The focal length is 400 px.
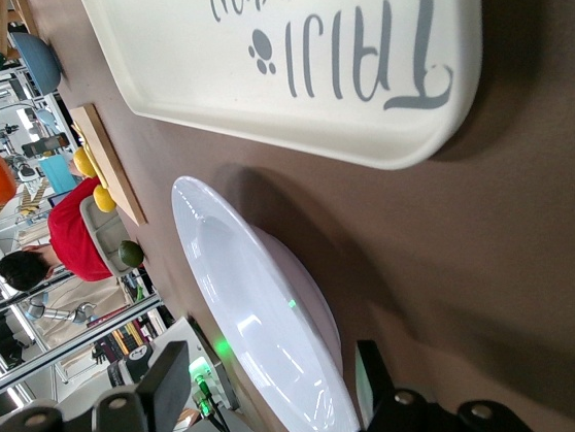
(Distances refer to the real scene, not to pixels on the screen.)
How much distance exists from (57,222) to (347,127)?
2020 millimetres

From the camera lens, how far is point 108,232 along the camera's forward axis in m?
1.920

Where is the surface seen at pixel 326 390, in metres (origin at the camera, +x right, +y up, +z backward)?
(0.025, -0.113, -0.259)

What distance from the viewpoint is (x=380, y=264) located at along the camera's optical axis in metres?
0.174

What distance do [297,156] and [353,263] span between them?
0.193 feet

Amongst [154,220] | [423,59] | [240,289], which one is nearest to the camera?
[423,59]

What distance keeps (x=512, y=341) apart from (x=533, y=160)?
0.214ft

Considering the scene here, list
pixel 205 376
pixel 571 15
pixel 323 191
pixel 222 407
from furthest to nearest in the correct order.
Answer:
pixel 222 407 → pixel 205 376 → pixel 323 191 → pixel 571 15

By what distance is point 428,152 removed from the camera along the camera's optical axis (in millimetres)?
106

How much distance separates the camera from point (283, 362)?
315 mm

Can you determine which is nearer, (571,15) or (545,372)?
(571,15)

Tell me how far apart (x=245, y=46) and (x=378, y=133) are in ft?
0.283

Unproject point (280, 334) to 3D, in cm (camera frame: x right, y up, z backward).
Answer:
(-0.5, -9.2, -31.2)

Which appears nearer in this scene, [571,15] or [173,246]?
[571,15]

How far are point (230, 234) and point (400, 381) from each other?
0.150 metres

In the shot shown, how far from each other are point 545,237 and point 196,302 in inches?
25.85

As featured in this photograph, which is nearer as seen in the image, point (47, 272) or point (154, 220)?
point (154, 220)

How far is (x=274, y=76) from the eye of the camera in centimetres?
17.3

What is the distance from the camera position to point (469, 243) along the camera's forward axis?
0.416 ft

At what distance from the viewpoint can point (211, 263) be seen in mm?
330

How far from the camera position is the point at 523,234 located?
0.357 feet

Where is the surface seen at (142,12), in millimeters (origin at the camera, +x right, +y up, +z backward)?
(-100, 140, -274)

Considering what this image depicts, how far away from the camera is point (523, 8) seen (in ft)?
0.277
